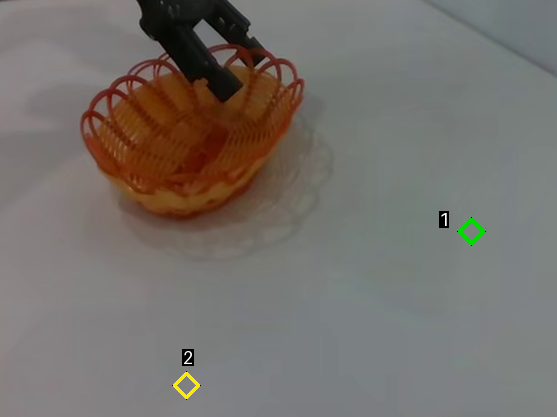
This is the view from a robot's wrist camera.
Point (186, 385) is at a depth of 32 centimeters.
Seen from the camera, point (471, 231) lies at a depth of 42 centimeters.
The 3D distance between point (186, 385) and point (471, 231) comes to 19 centimeters.
